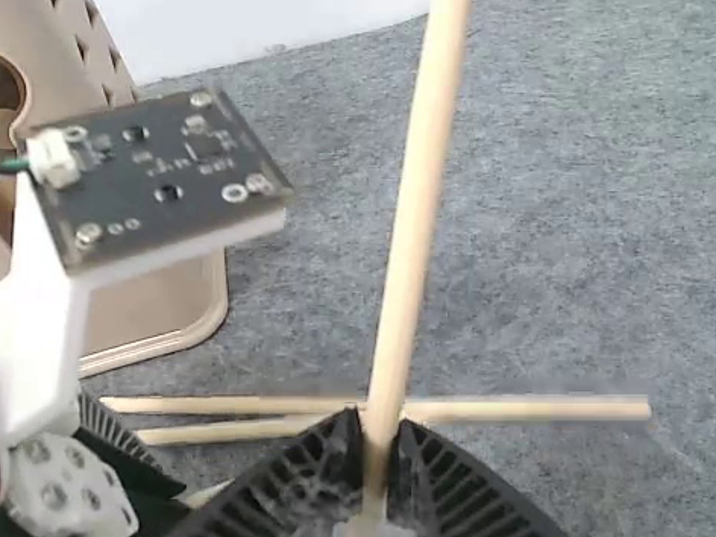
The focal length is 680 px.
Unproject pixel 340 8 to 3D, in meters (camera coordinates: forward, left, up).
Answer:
(0.431, 0.010, 0.158)

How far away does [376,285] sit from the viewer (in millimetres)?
263

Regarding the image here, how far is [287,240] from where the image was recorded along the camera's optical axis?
29.2 centimetres

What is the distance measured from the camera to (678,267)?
0.236 m

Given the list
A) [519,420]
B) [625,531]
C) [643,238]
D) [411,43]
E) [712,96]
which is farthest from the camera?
[411,43]

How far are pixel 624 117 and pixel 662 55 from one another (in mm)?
50

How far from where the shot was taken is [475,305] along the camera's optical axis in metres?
0.245

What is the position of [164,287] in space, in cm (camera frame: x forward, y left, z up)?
(26.9, 7.3, -0.7)

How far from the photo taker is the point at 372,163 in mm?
315

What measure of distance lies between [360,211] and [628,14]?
0.602 ft

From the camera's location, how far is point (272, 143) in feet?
1.123

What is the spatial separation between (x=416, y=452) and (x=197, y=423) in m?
0.142

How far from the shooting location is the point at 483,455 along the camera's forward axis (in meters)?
0.205

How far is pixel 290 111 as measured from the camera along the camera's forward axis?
357 mm

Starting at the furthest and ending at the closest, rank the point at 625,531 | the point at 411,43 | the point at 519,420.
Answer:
the point at 411,43 > the point at 519,420 > the point at 625,531

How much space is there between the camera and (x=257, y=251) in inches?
11.48

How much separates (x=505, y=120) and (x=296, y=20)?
0.593 feet

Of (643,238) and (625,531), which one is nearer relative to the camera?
(625,531)

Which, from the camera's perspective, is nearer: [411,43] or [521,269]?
[521,269]

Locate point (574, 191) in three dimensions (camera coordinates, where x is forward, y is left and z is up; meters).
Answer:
(0.273, -0.088, 0.031)

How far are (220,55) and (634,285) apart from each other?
313mm

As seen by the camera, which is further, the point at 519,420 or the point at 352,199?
the point at 352,199

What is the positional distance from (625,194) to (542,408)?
10.4 cm
